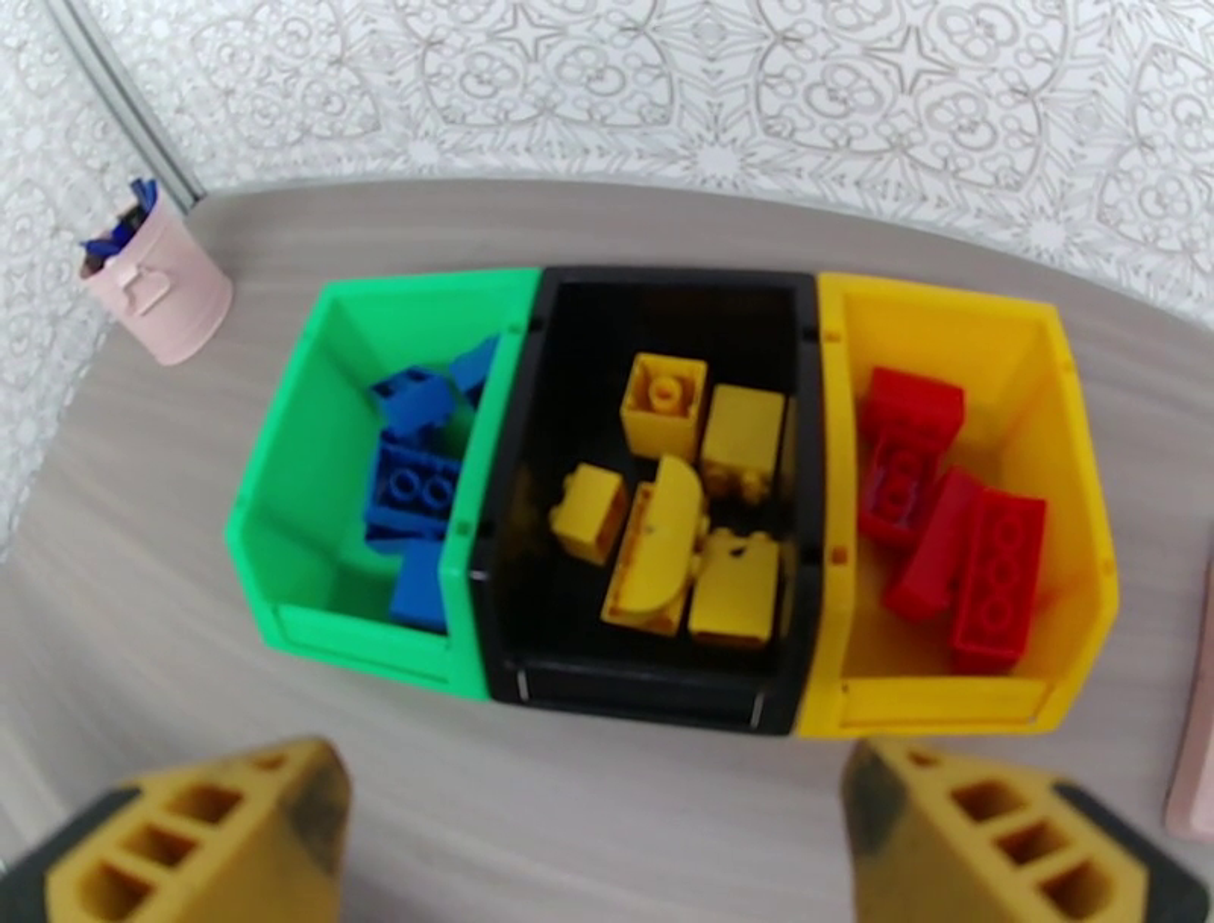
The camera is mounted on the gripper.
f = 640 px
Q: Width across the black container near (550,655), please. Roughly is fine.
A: about 12 cm
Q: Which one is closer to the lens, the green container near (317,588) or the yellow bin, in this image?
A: the yellow bin
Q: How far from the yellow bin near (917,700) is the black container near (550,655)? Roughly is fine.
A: about 14 cm
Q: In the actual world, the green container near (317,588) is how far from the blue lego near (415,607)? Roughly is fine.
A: about 8 cm
